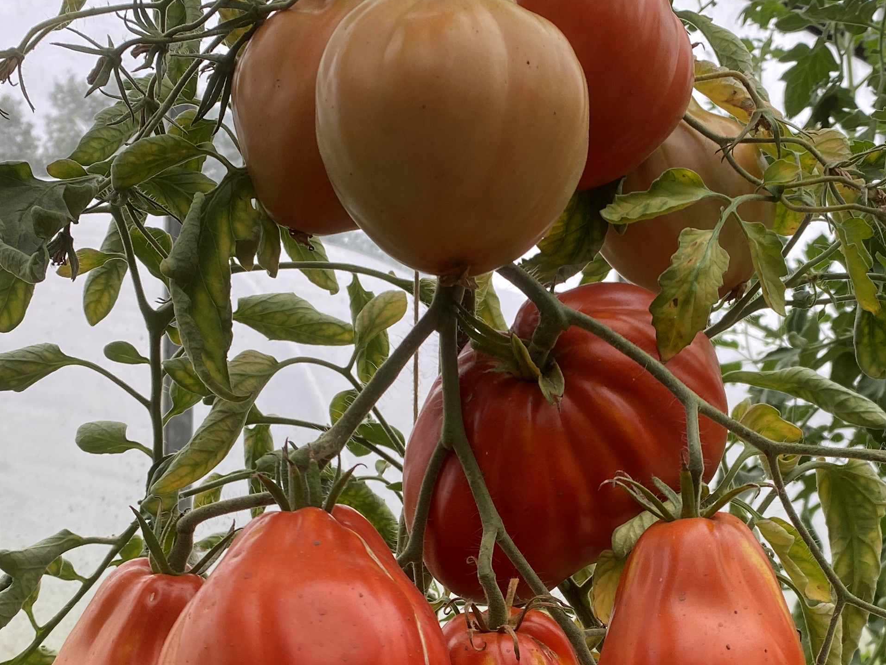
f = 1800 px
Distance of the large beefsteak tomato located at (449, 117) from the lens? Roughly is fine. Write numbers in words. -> Fifty-one centimetres.
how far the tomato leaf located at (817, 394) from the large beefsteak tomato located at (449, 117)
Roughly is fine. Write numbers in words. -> Twenty-four centimetres.
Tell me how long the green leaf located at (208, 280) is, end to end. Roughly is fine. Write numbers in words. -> Seven centimetres.
